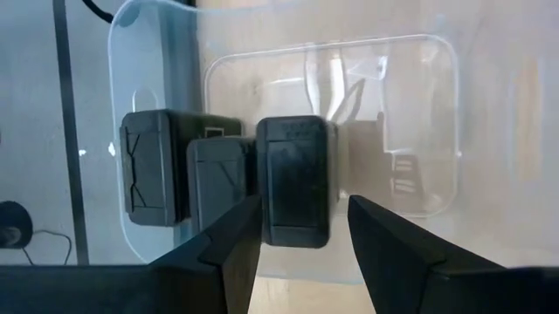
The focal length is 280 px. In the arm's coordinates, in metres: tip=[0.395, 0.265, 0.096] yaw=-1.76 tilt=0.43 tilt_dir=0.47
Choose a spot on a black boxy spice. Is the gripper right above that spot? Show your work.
Black boxy spice: pixel (295, 178)
Going straight down, the gripper lands at: (310, 206)
Error right in the image ≈ -0.005 m
Error up in the image ≈ 0.012 m
Image right, in the arm's axes = (cos(yaw), sin(yaw)) = (cos(-1.76), sin(-1.76)) = (-0.188, -0.982)
Image up, in the arm's axes = (-sin(yaw), cos(yaw)) = (0.982, -0.188)
Move = error right × image right + error up × image up = -0.005 × (-0.188, -0.982) + 0.012 × (0.982, -0.188) = (0.013, 0.003) m
New position = tip + move = (0.395, 0.265) + (0.013, 0.003) = (0.408, 0.268) m
Length of the move = √(0.013² + 0.003²) = 0.013 m
Lined up (within 0.02 m)? 0.013 < 0.02, so yes
